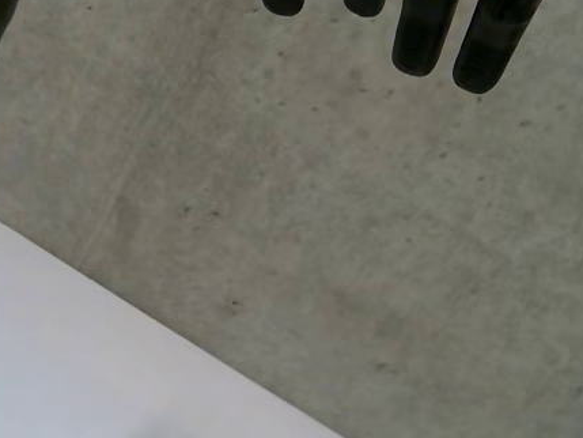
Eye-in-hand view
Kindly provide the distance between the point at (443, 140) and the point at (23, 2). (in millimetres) 569
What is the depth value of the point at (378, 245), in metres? 0.667
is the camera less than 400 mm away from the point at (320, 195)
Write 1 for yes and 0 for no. 0
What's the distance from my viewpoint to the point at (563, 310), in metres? 0.650
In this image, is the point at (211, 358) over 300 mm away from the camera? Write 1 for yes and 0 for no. 1
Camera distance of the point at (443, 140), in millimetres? 639
